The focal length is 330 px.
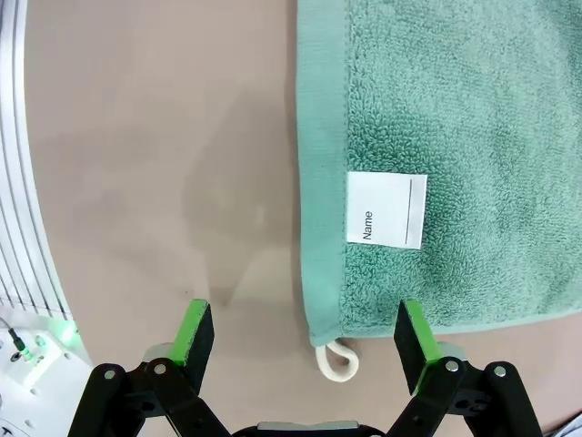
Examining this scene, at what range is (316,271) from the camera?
5.72 inches

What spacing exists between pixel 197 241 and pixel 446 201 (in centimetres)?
11.0

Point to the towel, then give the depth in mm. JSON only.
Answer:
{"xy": [455, 137], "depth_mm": 120}

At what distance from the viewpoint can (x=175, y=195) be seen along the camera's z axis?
134 millimetres

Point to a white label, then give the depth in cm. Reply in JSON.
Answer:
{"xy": [387, 209], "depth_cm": 13.2}

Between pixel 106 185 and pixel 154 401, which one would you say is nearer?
pixel 154 401

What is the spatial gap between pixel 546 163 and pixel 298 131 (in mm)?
119

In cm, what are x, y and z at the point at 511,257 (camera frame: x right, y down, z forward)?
(11.1, 1.6, 14.1)

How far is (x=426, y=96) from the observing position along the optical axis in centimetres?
11.5

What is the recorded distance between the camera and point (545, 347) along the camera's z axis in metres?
0.169

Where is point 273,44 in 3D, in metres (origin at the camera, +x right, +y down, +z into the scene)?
(-0.007, -0.068, 0.110)

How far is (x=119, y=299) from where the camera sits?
15.8 centimetres

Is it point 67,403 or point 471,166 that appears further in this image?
point 67,403

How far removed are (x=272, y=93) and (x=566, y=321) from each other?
22.9 centimetres

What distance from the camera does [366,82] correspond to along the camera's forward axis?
0.373 feet

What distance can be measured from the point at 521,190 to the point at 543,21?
8.3cm

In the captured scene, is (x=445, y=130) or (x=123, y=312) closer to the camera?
(x=445, y=130)

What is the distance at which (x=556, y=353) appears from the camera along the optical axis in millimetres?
173

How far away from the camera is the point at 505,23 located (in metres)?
0.099
